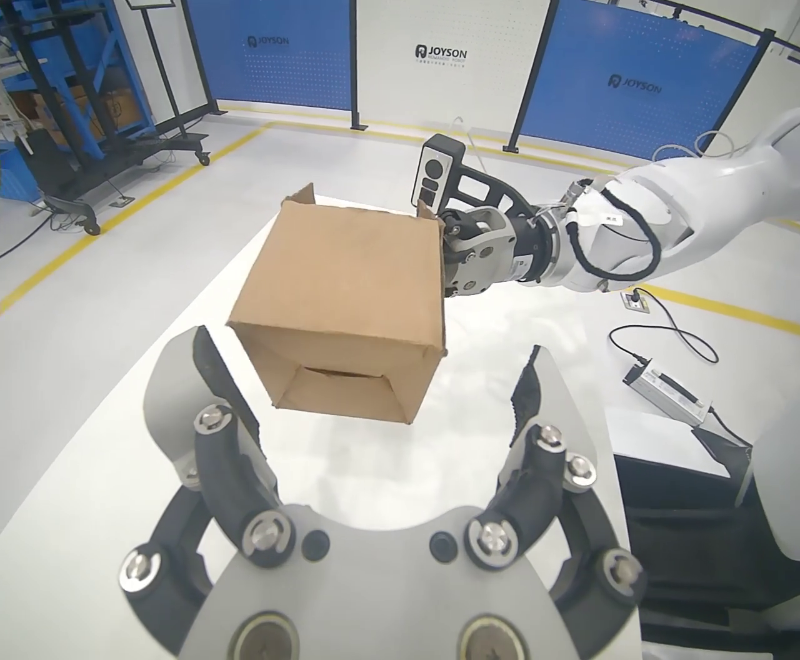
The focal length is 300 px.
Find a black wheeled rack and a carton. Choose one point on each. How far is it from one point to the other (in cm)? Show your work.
Black wheeled rack: at (92, 95), depth ≈ 167.9 cm
Carton: at (344, 294), depth ≈ 11.6 cm
Offset across the image ≈ 237.1 cm
Depth offset = 167.9 − 11.6 = 156.3 cm
Total distance = √(offset across the image² + depth offset²) = √(237.1² + 156.3²) = 284.0 cm
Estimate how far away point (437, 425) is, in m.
0.346
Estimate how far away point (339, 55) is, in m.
2.384
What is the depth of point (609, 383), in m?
1.133
